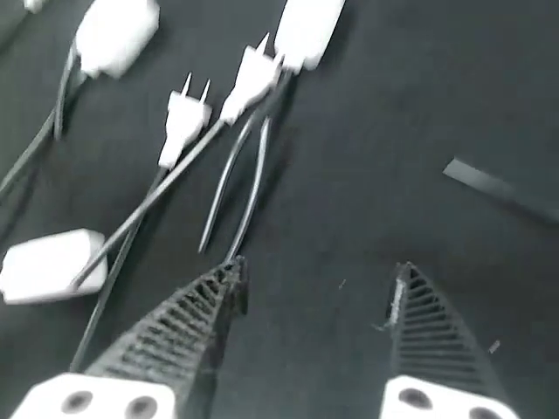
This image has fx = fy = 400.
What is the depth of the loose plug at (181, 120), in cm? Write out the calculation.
Real size ≈ 2.3 cm
Endpoints: (167, 118), (207, 125)
Apparent size = sqrt((207 - 167)^2 + (125 - 118)^2) = 41 px
Distance = focal length * real size / apparent size = 400 * 2.3 / 41 = 22.4 cm
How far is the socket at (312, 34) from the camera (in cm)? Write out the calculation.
Real size ≈ 3.0 cm
Endpoints: (280, 23), (330, 40)
Apparent size = sqrt((330 - 280)^2 + (40 - 23)^2) = 53 px
Distance = focal length * real size / apparent size = 400 * 3.0 / 53 = 22.6 cm
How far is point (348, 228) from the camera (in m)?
0.208
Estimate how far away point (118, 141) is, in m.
0.232
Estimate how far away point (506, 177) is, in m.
0.204
